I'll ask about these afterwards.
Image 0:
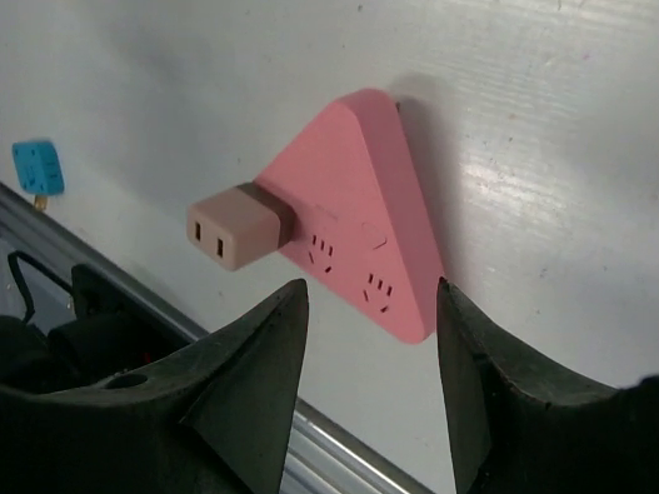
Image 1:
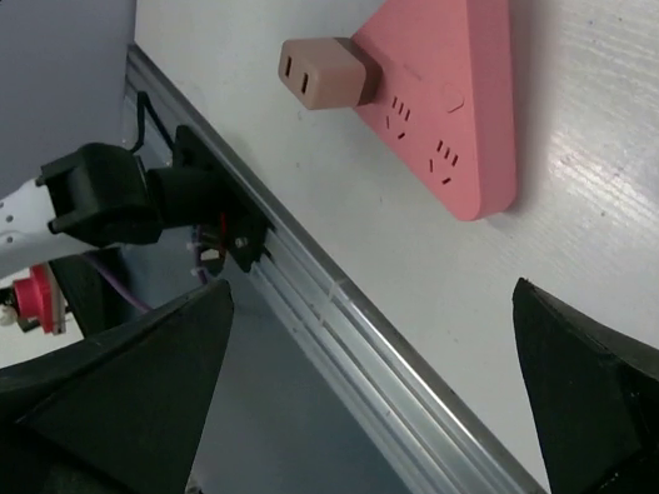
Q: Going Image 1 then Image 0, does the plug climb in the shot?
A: No
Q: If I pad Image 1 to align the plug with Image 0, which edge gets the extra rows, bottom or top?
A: Top
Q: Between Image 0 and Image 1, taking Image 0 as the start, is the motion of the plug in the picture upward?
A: Yes
